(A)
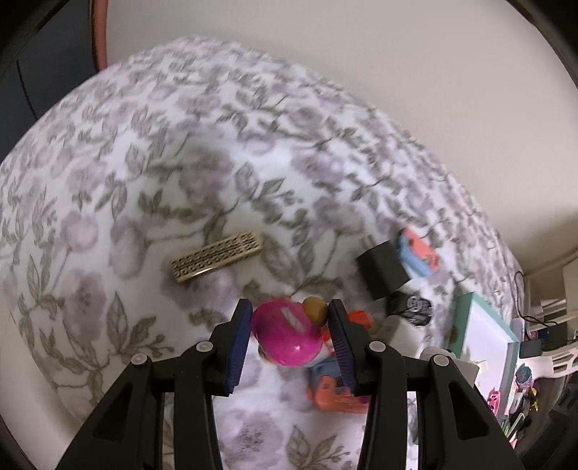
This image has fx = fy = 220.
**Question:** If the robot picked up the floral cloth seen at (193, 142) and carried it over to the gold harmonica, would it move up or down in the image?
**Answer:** Down

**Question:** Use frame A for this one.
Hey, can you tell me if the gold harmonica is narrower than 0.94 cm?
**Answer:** Nope

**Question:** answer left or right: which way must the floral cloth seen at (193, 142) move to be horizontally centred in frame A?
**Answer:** Right

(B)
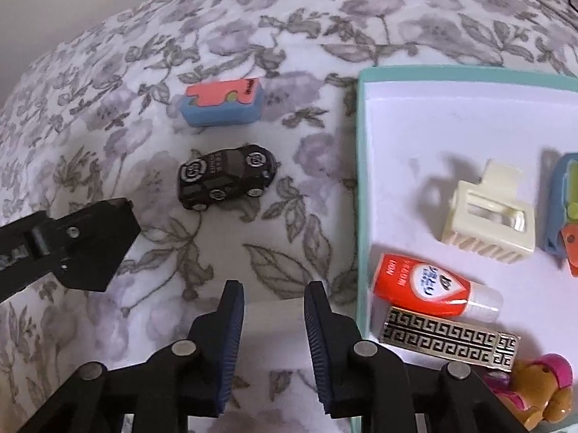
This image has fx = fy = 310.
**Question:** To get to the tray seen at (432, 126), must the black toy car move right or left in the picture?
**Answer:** Right

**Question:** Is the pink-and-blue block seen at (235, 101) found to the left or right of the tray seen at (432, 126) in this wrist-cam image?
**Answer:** Left

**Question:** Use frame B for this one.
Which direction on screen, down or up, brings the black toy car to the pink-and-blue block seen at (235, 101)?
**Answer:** Up

